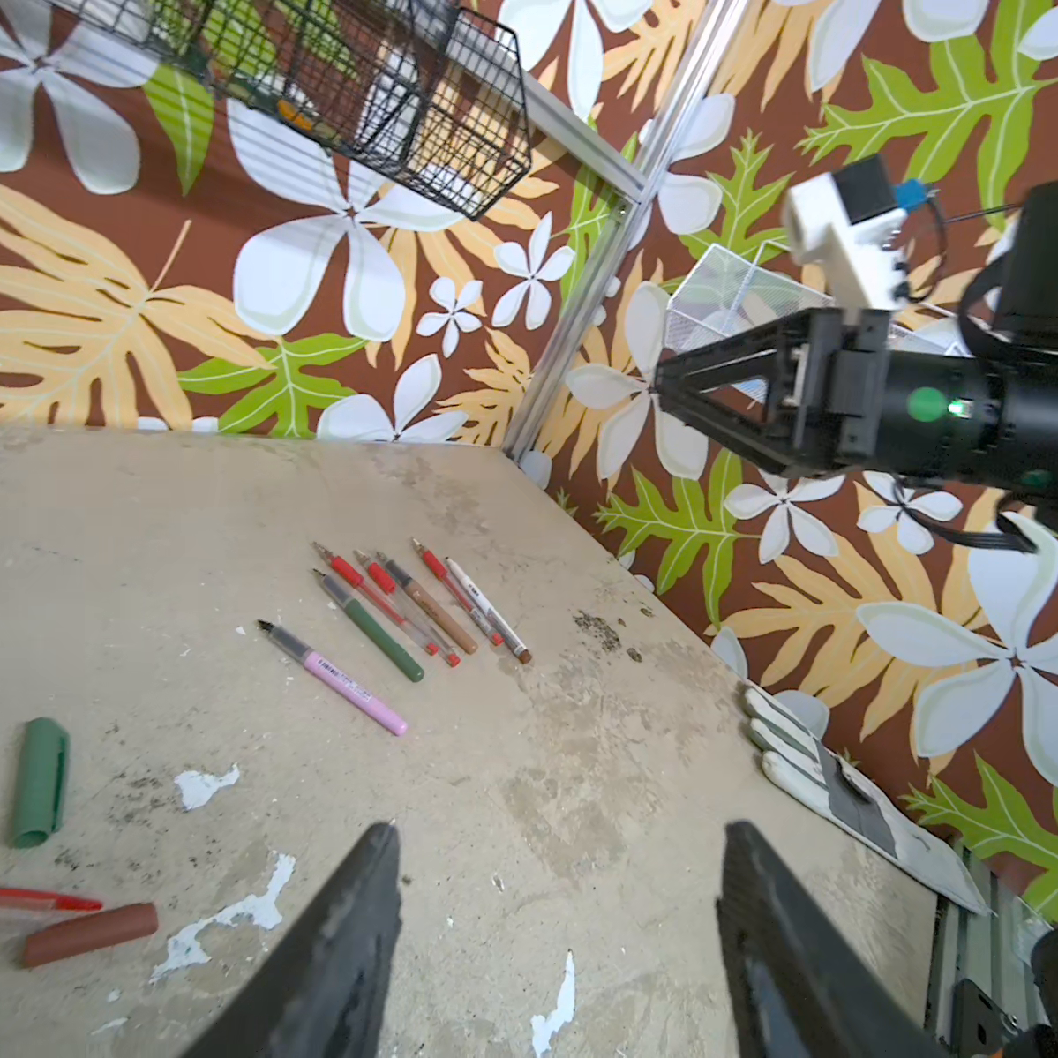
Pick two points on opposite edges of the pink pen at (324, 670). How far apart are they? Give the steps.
True span ≈ 12.3 cm
Edge pixels: (258, 620), (404, 731)
Span in the image = √((404 - 258)² + (731 - 620)²) = 183 px
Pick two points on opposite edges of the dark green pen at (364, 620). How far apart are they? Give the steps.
True span ≈ 12.0 cm
Edge pixels: (316, 569), (420, 679)
Span in the image = √((420 - 316)² + (679 - 569)²) = 151 px
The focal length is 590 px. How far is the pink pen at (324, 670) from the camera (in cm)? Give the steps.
Depth = focal length · true span / span in the image = 590 · 12.3 / 183 = 39.7 cm
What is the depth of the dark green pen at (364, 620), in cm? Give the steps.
Depth = focal length · true span / span in the image = 590 · 12.0 / 151 = 46.9 cm
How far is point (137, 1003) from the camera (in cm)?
23.3
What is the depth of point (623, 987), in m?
0.334
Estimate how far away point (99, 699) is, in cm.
31.7
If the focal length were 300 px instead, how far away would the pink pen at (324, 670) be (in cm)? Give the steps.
Depth = focal length · true span / span in the image = 300 · 12.3 / 183 = 20.2 cm
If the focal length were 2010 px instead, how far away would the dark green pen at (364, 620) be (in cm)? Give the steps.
Depth = focal length · true span / span in the image = 2010 · 12.0 / 151 = 159.7 cm
